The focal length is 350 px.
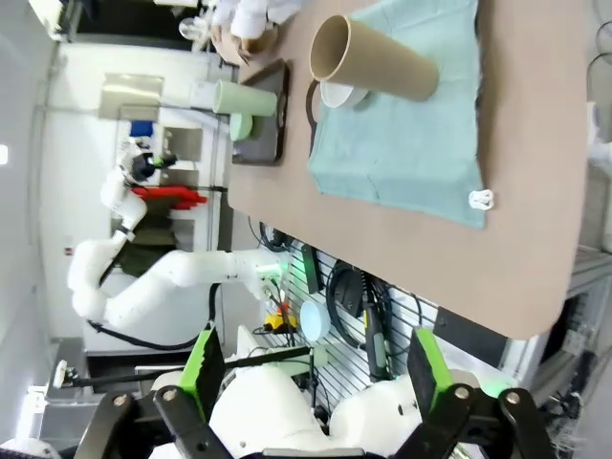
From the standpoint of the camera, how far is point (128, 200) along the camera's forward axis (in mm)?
1125

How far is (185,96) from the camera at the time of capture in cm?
403.7

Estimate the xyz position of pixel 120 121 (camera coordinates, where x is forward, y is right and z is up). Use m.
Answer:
(3.767, -2.400, 1.464)

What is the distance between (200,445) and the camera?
0.245 ft

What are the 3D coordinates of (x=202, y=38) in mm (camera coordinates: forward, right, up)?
(2908, -1067, 1955)

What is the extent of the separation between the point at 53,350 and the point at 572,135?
548.8 centimetres

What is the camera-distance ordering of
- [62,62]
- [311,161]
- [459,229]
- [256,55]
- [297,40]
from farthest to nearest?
[62,62] > [256,55] > [297,40] > [311,161] > [459,229]

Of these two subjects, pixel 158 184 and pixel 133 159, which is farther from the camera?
pixel 158 184

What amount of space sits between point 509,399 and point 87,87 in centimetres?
483.8

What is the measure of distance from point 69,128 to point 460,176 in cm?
466.3

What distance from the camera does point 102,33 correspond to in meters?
3.322

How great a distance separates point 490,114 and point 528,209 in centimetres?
12.4

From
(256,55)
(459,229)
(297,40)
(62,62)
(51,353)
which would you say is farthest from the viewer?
(51,353)

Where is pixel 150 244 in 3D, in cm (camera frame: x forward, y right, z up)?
(417.5, -207.7, -8.4)

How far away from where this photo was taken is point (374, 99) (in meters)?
0.538

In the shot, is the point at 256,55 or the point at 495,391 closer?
the point at 495,391

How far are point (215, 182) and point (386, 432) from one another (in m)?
4.411

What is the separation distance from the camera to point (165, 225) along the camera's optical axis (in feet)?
13.997

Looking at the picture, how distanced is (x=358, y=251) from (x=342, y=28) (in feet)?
1.197

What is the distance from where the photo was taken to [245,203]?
112.2cm

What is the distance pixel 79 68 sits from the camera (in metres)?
3.328

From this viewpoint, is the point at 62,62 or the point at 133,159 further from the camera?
the point at 62,62

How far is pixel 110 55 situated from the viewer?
3468 mm
